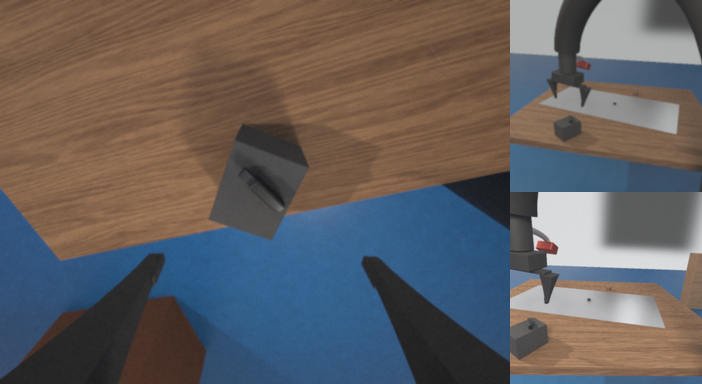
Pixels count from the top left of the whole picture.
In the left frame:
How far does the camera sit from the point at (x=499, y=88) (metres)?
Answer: Approx. 0.206 m
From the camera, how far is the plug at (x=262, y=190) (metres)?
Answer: Approx. 0.183 m
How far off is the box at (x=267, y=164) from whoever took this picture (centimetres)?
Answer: Approx. 18.7 cm
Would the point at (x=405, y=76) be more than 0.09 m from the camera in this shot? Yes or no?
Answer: Yes
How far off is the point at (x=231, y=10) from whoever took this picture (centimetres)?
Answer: Approx. 19.1 cm
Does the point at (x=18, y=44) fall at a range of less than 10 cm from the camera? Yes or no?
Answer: No
